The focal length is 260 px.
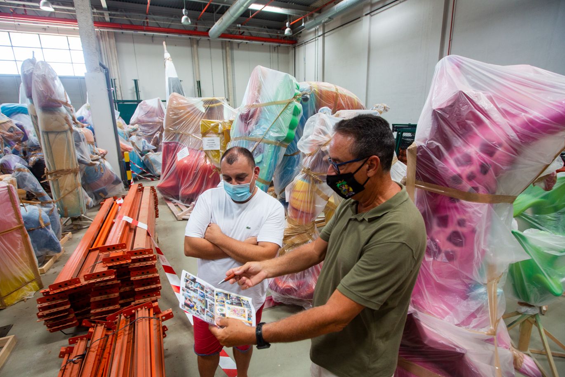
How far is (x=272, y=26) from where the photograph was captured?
12736mm

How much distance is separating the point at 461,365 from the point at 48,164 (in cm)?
573

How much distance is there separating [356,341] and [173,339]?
6.42 ft

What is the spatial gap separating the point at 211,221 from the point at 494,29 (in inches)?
301

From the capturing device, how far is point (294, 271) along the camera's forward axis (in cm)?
139

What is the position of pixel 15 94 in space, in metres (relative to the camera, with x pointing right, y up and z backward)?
(-10.44, 3.66, -10.09)

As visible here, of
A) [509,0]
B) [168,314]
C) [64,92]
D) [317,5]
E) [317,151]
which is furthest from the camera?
[317,5]

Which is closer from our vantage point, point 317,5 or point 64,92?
point 64,92

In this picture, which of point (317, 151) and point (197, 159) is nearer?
point (317, 151)

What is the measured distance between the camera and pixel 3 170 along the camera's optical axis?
406 cm

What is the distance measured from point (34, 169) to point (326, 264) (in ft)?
20.9

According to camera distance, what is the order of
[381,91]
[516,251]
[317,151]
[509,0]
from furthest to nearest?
[381,91], [509,0], [317,151], [516,251]

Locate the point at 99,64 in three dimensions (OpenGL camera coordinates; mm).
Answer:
(-3974, 2679, -5671)

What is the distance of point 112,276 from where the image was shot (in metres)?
2.06

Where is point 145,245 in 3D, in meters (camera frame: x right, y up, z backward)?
(-1.27, -0.53, -2.39)

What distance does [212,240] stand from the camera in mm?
1509

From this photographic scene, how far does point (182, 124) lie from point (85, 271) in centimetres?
405

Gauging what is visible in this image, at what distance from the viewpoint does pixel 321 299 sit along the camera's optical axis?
4.04 ft

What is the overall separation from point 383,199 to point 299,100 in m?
2.23

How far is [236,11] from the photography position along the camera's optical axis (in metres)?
8.47

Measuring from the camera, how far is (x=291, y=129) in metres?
3.00

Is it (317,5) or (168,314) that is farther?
(317,5)

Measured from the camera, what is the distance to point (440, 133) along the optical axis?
4.83 feet
